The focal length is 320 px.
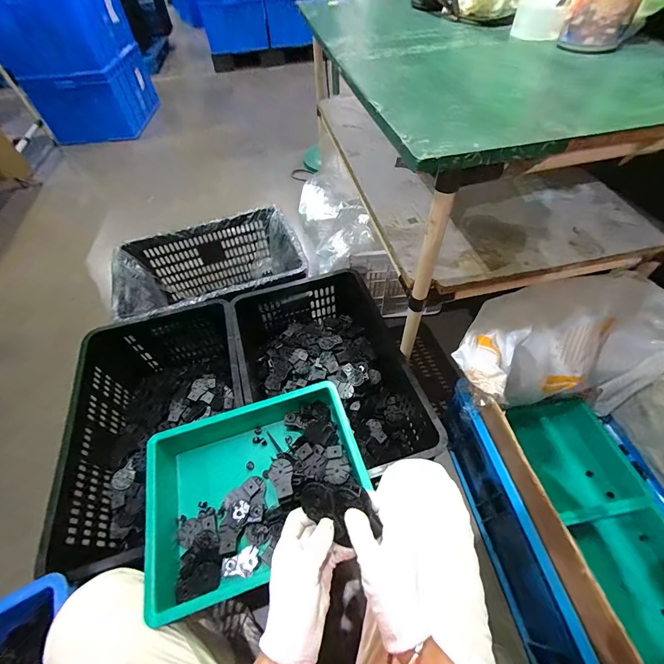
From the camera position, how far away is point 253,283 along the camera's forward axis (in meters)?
0.884

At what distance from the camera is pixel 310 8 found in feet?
2.871

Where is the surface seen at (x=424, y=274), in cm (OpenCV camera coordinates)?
(15.6, -9.7, 54.6)

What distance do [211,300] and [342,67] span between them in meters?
0.593

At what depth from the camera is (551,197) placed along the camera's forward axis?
2.341 feet

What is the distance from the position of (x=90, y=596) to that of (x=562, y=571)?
707 millimetres

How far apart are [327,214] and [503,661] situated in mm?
1070

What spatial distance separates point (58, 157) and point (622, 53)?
8.503 feet

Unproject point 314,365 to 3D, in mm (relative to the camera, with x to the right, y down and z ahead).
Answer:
(-45, 88, 849)

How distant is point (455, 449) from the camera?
2.770 ft

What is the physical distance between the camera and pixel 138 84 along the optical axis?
188.6cm

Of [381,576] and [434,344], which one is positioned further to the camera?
[434,344]

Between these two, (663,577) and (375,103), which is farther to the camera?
(663,577)

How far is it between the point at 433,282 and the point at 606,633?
567 millimetres

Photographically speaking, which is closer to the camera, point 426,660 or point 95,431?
point 426,660

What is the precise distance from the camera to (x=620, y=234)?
0.621 metres

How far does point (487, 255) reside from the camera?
2.050 feet

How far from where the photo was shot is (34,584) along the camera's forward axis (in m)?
0.483

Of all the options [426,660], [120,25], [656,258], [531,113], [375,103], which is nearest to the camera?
[426,660]

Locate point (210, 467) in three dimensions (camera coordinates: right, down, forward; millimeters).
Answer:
(-219, 244, 583)

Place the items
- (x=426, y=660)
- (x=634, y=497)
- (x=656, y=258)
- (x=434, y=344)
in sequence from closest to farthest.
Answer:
(x=426, y=660) → (x=656, y=258) → (x=634, y=497) → (x=434, y=344)

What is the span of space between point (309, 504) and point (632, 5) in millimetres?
891

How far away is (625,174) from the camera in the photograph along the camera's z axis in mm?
682
